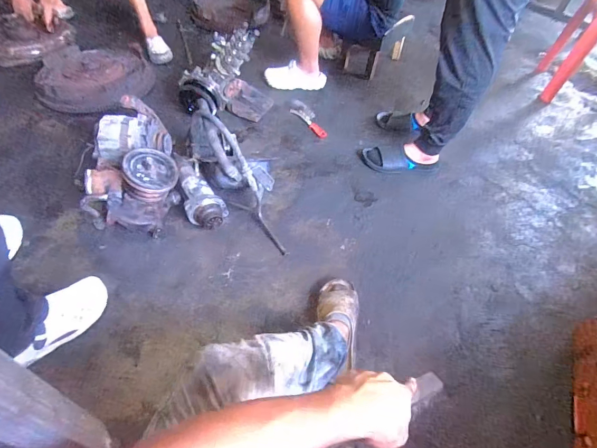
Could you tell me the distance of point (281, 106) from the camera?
5.041 ft

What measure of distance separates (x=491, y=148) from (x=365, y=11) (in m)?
0.779

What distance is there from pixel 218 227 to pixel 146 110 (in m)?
0.454

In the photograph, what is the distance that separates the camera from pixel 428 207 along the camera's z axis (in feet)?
4.155

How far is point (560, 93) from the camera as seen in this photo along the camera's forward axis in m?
1.979

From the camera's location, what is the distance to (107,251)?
101.0 cm

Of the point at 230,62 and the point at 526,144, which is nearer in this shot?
the point at 230,62

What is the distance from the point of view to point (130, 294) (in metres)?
0.926

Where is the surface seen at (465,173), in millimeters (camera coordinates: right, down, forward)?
(657, -202, 1405)

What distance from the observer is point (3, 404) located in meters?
0.216

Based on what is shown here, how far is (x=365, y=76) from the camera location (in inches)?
71.01

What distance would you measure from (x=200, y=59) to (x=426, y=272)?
151.4 centimetres

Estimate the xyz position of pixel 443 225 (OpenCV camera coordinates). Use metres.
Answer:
(0.497, 0.006, 1.225)

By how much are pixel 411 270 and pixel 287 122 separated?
2.647 feet

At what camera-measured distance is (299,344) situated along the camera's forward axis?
2.253 feet

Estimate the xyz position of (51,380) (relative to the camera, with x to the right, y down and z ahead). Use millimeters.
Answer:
(-558, 352, 749)

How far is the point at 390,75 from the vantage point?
1840mm

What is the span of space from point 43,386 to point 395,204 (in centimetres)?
114.2

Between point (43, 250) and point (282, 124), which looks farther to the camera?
point (282, 124)

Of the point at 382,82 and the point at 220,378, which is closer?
the point at 220,378

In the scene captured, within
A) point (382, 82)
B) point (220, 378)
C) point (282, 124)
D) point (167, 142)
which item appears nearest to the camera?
point (220, 378)

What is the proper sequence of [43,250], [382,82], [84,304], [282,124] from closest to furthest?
[84,304] < [43,250] < [282,124] < [382,82]

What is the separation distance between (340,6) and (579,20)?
52.32 inches
